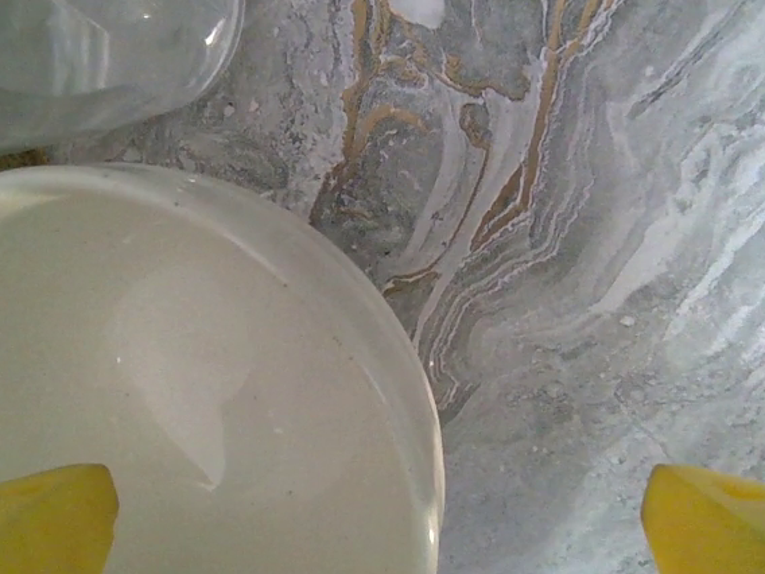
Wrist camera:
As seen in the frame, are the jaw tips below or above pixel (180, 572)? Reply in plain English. The jaw tips appear above pixel (180, 572) in the frame.
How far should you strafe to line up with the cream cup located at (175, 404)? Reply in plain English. To line the gripper up with the cream cup located at (175, 404), it needs to move 61 mm to the left.
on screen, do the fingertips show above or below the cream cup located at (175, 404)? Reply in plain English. The fingertips appear below the cream cup located at (175, 404) in the image.
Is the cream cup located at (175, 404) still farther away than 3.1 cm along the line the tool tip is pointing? Yes.
